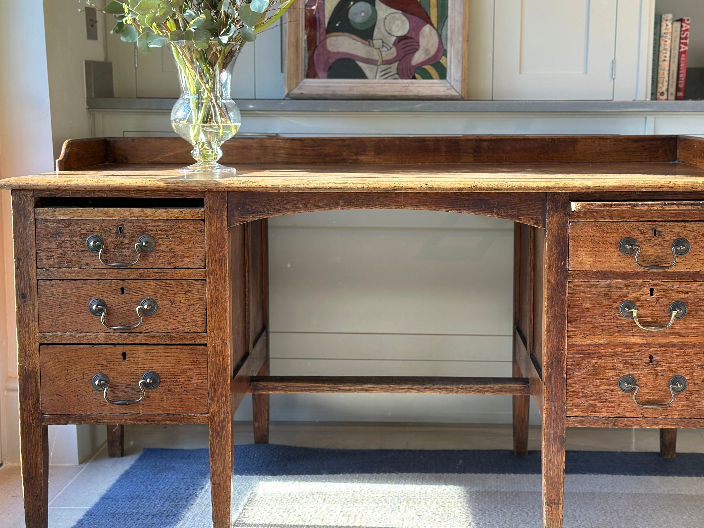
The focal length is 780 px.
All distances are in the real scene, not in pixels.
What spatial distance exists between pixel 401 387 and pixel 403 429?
573 mm

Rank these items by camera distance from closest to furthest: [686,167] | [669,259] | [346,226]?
[669,259]
[686,167]
[346,226]

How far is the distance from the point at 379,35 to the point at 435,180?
0.84m

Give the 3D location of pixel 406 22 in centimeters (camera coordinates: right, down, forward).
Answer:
(16, -71, 229)

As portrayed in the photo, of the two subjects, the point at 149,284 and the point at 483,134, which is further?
the point at 483,134

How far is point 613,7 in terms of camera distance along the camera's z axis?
2256 mm

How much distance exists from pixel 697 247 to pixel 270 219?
1262 millimetres

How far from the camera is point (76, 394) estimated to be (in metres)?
1.72

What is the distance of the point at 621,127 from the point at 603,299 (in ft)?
2.77

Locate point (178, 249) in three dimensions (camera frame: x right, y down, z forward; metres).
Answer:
(-0.37, -0.03, 1.66)

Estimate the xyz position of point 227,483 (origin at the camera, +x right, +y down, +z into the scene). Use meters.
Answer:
(-0.27, 0.48, 1.74)

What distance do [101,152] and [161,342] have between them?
27.1 inches

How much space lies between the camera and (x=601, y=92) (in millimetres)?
2296

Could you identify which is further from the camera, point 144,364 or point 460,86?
point 460,86

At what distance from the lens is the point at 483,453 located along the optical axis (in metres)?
2.29

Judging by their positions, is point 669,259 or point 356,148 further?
point 356,148

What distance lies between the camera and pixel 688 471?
2.16 m

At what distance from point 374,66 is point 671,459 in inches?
56.5

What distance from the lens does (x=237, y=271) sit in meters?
1.92

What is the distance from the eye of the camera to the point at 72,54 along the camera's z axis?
2.21 metres

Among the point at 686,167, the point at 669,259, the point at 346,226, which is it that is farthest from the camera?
the point at 346,226

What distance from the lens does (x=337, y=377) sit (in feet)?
6.59

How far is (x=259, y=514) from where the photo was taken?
1953mm
